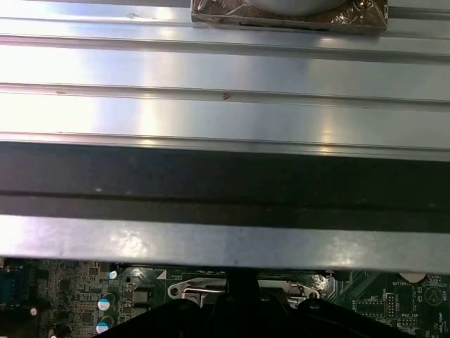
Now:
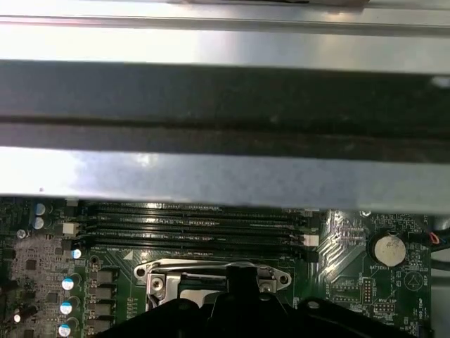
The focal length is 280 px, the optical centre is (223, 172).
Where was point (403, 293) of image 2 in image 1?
[424, 307]
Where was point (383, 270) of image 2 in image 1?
[405, 286]
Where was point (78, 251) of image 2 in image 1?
[114, 272]
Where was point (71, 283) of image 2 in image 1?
[107, 304]
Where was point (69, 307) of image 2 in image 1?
[105, 327]
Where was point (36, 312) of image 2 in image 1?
[70, 332]
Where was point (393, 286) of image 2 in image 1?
[415, 301]
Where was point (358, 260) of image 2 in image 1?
[382, 277]
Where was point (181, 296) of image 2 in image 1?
hidden
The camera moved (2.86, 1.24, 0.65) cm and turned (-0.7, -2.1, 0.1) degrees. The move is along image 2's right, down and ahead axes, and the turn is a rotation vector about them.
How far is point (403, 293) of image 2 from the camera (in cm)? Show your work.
Same point in image 1: (424, 307)
Lens distortion: small
Without the rotation = (424, 307) rotated by (0.7, 2.1, -0.1) degrees = (439, 306)
Shift in x = 439 - 403 = 36 px
Pixels from centre = 439 - 223 = 216 px
Depth = (focal length × move right - pixels from centre × move ahead) / shift = (280 × 2.86 - 216 × 0.65) / 36 = (800.8 - 140.4) / 36 = 660.4 / 36 = 18.3 cm
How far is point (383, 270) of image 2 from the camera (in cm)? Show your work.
Same point in image 1: (405, 286)
Lens distortion: small
Without the rotation = (405, 286) rotated by (0.7, 2.1, -0.1) degrees = (419, 284)
Shift in x = 419 - 383 = 36 px
Pixels from centre = 419 - 223 = 196 px
Depth = (focal length × move right - pixels from centre × move ahead) / shift = (280 × 2.86 - 196 × 0.65) / 36 = (800.8 - 127.4) / 36 = 673.4 / 36 = 18.7 cm
